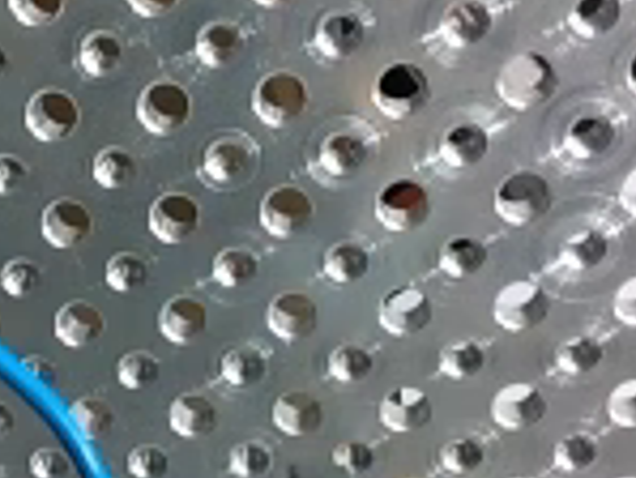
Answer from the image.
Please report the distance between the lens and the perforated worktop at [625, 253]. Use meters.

0.235 meters

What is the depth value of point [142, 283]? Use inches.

9.3 inches

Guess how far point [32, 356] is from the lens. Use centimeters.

24.1 centimeters

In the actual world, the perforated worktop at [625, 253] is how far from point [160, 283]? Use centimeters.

8.2 centimeters

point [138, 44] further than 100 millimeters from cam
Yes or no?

yes

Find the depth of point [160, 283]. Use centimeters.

23.6 centimeters

